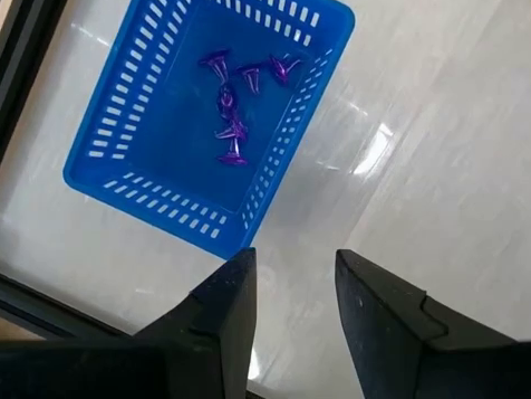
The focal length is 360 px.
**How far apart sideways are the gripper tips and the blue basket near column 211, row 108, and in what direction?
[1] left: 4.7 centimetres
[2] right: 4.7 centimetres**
[1]

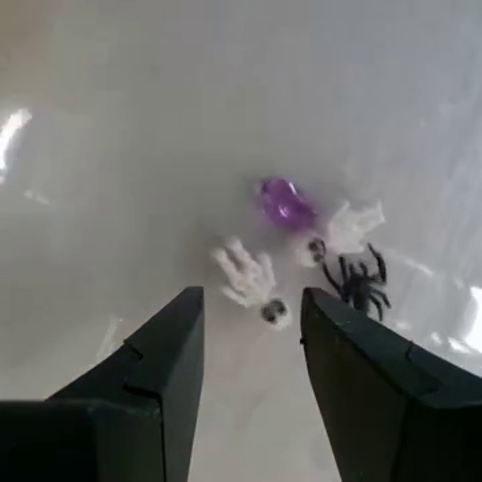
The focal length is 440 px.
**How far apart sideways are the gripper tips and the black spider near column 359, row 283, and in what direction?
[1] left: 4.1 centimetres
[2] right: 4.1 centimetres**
[2]

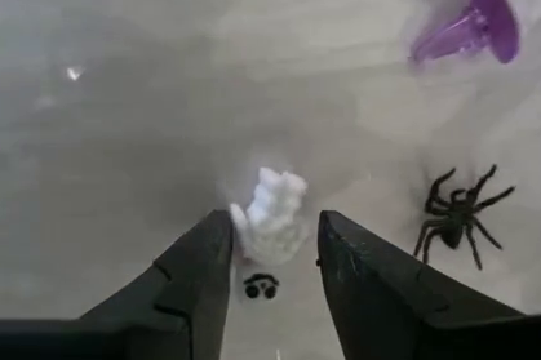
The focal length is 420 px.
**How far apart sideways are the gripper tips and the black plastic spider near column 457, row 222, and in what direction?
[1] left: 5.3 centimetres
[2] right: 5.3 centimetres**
[2]

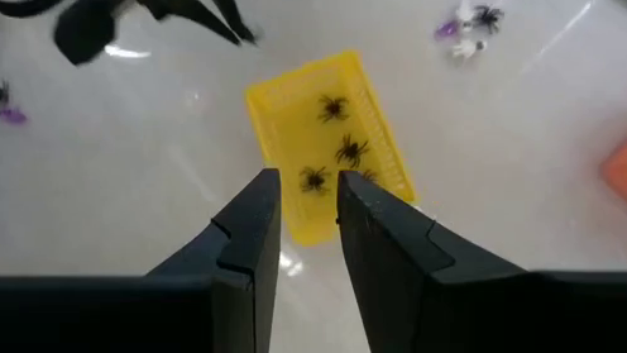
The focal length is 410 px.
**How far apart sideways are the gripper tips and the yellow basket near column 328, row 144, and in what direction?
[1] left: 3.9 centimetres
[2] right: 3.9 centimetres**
[2]

